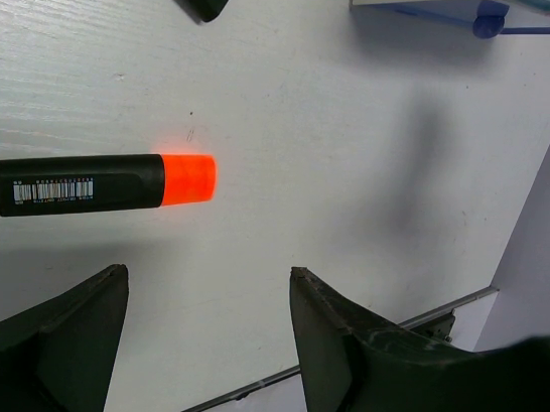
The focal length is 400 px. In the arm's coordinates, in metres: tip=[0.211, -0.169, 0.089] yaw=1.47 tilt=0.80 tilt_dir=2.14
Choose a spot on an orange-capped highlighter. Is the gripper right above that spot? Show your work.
Orange-capped highlighter: at (80, 183)
Spot straight below the gripper: (117, 215)
Error right in the image: about -0.021 m
Error up in the image: about 0.024 m
Image right, in the arm's axes = (cos(yaw), sin(yaw)) = (cos(1.47), sin(1.47)) = (0.101, 0.995)
Image up, in the arm's axes = (-sin(yaw), cos(yaw)) = (-0.995, 0.101)
Move = error right * image right + error up * image up = -0.021 * (0.101, 0.995) + 0.024 * (-0.995, 0.101) = (-0.026, -0.018) m
New position = tip + move = (0.211, -0.169) + (-0.026, -0.018) = (0.185, -0.187) m
Distance to move = sqrt((-0.026)^2 + (-0.018)^2) = 0.032 m
Lined up (within 0.02 m)? 0.032 >= 0.02, so no
